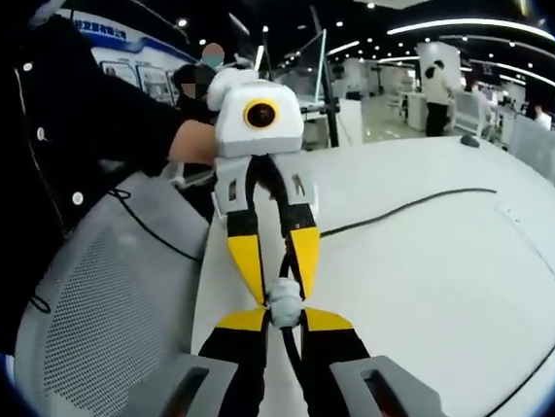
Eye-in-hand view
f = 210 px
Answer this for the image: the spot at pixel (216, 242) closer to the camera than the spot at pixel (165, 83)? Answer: yep
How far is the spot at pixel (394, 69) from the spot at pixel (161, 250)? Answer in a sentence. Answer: From the spot at pixel (394, 69) to the spot at pixel (161, 250) it is 220.2 in.
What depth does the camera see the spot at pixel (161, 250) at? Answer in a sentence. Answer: The distance between the lens and the spot at pixel (161, 250) is 10.2 in.
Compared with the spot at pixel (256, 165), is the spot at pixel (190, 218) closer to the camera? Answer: nope
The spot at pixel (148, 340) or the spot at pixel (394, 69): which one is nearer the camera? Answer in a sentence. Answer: In the depth comparison of the spot at pixel (148, 340) and the spot at pixel (394, 69), the closer one is the spot at pixel (148, 340).
